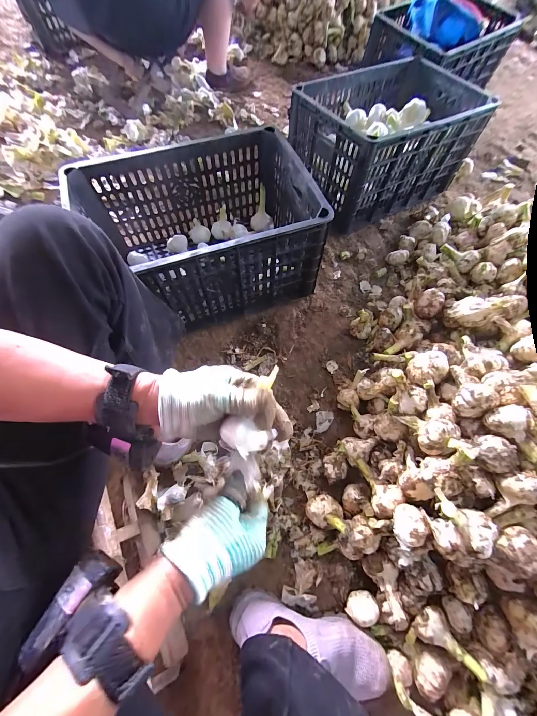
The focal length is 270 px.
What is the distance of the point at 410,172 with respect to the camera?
714 mm

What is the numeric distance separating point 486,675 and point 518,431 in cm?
32.4

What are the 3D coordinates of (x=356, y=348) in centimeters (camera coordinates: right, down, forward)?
(20.7, -2.3, 64.1)

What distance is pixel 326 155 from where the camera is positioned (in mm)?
684

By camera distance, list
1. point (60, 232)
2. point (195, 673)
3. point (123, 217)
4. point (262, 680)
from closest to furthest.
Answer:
point (60, 232) < point (262, 680) < point (195, 673) < point (123, 217)

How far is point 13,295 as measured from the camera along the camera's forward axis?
10.79 inches

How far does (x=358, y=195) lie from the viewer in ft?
2.178

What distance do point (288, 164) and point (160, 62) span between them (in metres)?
0.687

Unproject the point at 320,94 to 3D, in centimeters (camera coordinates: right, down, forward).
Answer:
(12.9, -65.4, 68.0)

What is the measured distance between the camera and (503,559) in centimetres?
34.7

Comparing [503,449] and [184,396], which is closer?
[184,396]

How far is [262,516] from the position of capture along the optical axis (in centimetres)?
26.5

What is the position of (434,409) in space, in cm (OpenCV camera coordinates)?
(26.9, 8.3, 44.2)

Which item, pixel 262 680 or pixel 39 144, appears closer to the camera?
pixel 262 680

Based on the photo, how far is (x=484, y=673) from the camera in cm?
36.3

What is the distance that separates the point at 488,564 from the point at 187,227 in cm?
87.5

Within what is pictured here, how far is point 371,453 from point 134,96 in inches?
51.90

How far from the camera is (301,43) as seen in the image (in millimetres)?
1061

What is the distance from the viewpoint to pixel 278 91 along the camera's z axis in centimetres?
102.4

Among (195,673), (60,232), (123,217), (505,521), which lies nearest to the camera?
(60,232)

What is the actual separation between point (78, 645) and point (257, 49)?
1.736 meters

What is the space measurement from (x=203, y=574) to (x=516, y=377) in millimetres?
489

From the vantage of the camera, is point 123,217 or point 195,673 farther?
point 123,217
